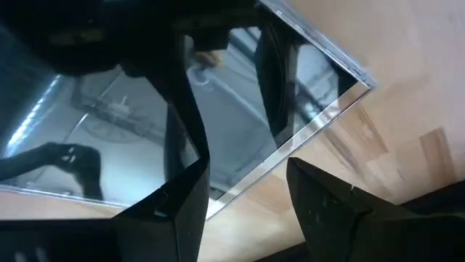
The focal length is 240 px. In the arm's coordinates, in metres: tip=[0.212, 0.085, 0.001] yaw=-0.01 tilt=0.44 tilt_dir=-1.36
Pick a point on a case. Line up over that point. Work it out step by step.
Case: at (240, 94)
Spot straight below the gripper: (247, 135)
Offset right in the image ≈ -0.005 m
Offset up in the image ≈ 0.027 m
Image right, in the arm's axes = (cos(yaw), sin(yaw)) = (cos(-0.01), sin(-0.01)) = (1.000, -0.010)
Image up, in the arm's axes = (-sin(yaw), cos(yaw)) = (0.010, 1.000)
Move = offset right × image right + offset up × image up = -0.005 × (1.000, -0.010) + 0.027 × (0.010, 1.000) = (-0.005, 0.027) m
Goal = tip + move = (0.212, 0.085) + (-0.005, 0.027) = (0.207, 0.112) m
Length of the move = √((-0.005)² + 0.027²) = 0.027 m
Lined up to begin with (within 0.02 m)? 0.027 ≥ 0.02, so no
